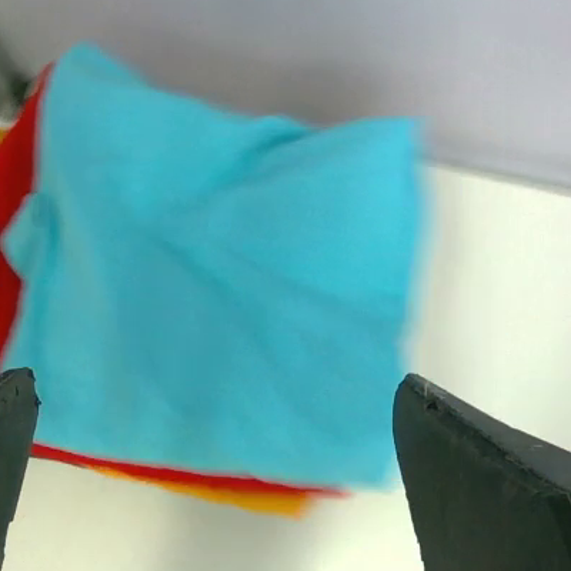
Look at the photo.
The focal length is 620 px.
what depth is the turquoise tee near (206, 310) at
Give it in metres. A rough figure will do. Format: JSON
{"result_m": 0.34}

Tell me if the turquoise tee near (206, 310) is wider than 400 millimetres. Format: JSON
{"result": false}

